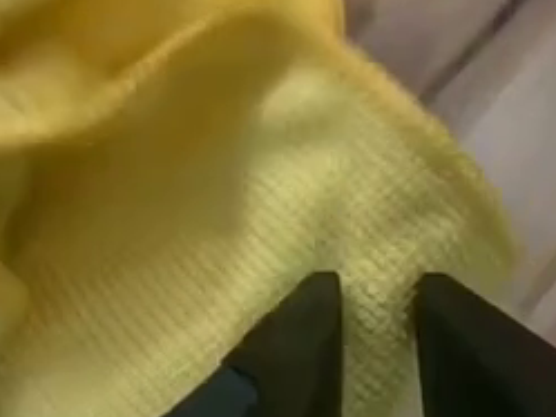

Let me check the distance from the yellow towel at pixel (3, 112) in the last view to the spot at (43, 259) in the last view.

~1.2 inches

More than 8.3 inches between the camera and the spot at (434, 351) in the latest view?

Nope

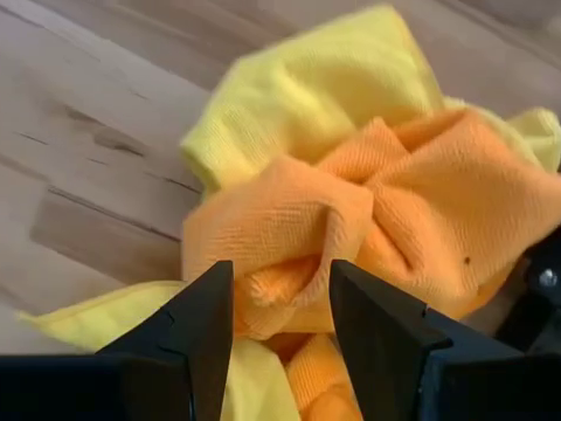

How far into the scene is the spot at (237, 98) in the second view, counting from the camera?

~7.5 inches

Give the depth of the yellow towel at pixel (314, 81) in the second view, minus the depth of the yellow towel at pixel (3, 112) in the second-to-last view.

3.3 inches

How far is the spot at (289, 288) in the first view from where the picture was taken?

~4.4 inches

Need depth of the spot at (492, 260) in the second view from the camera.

~7.4 inches

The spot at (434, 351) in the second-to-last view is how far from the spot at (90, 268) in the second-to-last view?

~2.5 inches

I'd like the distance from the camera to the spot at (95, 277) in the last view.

~9.4 inches

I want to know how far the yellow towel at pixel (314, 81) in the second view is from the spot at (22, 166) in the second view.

~7.1 inches

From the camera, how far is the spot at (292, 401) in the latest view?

~8.5 inches

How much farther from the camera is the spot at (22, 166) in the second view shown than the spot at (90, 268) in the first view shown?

3.7 inches

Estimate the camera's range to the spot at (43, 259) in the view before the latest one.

~5.1 inches

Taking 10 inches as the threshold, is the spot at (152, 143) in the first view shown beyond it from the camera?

Nope

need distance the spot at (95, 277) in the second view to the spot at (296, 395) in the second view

~5.8 inches

